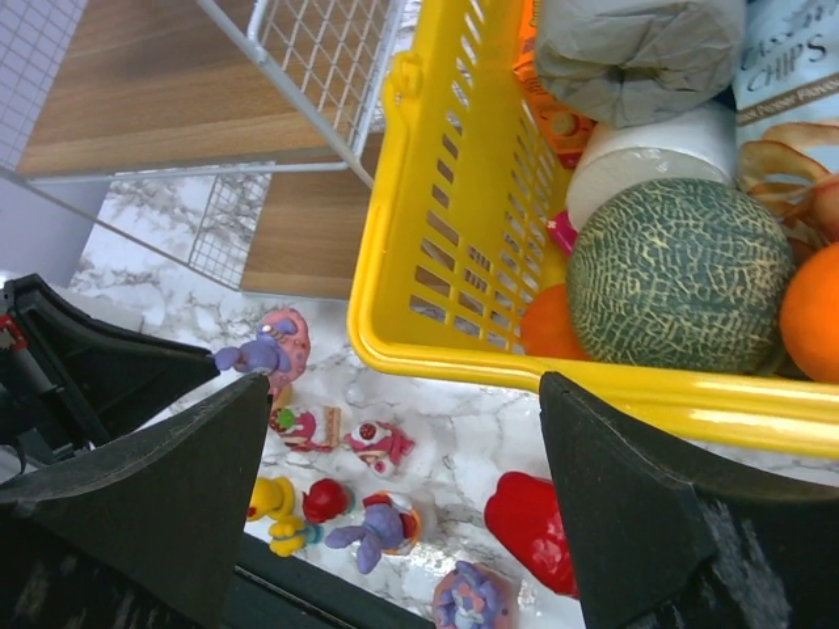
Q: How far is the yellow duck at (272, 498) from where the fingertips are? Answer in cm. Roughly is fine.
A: Roughly 36 cm
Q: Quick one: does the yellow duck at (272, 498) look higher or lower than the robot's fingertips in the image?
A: Lower
